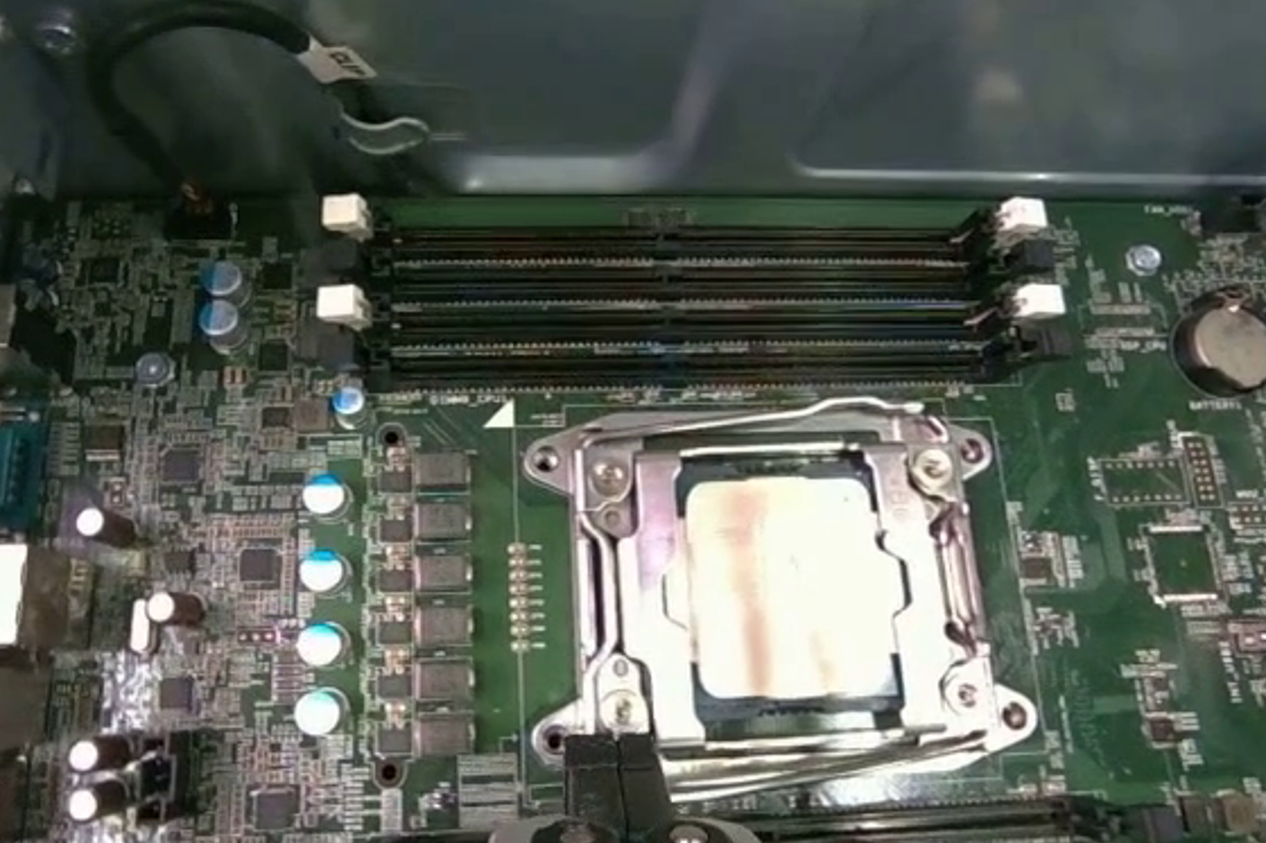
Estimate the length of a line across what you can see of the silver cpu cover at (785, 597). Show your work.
True size ≈ 8.2 cm
Opposite edges: (577, 612), (976, 585)
Size in pixels = √((976 − 577)² + (612 − 585)²) = 400 px
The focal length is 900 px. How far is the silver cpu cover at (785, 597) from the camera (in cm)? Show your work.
Distance = focal length × true size ÷ size in pixels = 900 × 8.2 ÷ 400 = 18.4 cm
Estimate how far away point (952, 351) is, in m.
0.199
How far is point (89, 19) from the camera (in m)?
0.146
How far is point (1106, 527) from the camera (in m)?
0.195
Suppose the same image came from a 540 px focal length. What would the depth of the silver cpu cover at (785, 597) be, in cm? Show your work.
Distance = focal length × true size ÷ size in pixels = 540 × 8.2 ÷ 400 = 11.1 cm
